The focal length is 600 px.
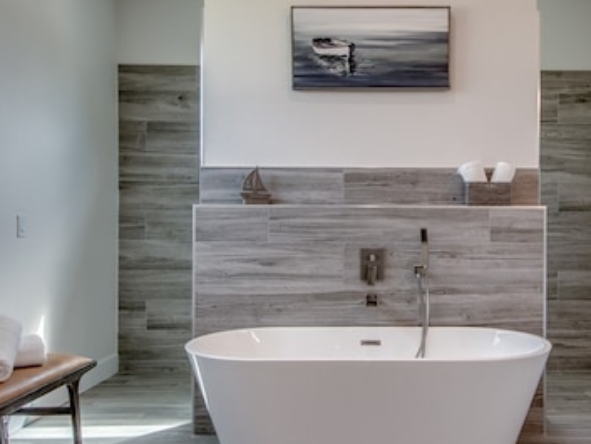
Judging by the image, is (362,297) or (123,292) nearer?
(362,297)

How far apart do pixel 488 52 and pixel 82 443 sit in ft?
9.56

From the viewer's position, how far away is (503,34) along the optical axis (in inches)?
125

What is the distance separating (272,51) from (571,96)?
2.31 m

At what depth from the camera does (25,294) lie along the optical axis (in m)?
3.56

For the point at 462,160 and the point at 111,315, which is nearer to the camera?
the point at 462,160

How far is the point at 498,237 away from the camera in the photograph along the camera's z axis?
3.06 metres

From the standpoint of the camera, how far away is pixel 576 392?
12.1 ft

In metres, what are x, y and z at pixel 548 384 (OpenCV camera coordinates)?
(1.73, 1.11, 3.92)

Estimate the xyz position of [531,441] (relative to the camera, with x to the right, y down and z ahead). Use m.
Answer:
(1.20, 1.12, 2.94)

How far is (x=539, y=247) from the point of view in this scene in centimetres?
302

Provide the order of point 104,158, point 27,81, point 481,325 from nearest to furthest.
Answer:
1. point 481,325
2. point 27,81
3. point 104,158

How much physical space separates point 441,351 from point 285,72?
1715 millimetres

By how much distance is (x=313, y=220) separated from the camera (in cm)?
321

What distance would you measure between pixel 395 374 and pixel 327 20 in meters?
1.93

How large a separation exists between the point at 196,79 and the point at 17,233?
1.75 metres

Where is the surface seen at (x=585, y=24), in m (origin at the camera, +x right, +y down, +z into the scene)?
(2.14, -1.47, 4.20)

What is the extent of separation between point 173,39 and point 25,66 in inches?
50.8

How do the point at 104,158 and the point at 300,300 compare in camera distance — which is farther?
the point at 104,158

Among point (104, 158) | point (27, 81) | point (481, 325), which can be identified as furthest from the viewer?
point (104, 158)

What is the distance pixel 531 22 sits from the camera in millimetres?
3143

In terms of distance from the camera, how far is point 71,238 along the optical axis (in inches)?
160

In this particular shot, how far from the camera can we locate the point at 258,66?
3.39 meters
